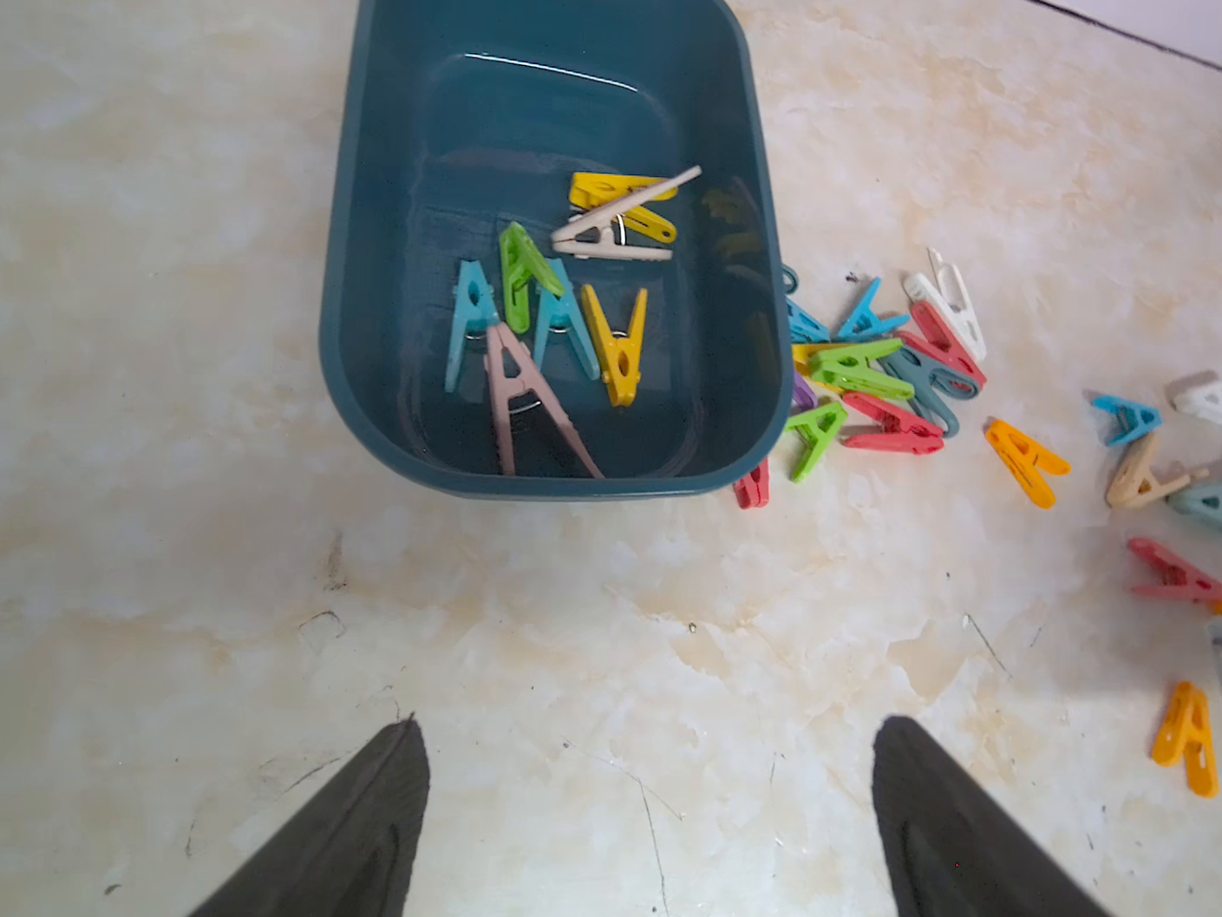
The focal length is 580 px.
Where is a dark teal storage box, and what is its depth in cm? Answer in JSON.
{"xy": [344, 309], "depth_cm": 18.2}
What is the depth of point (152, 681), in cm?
19.3
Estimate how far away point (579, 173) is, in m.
0.286
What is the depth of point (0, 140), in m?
0.230
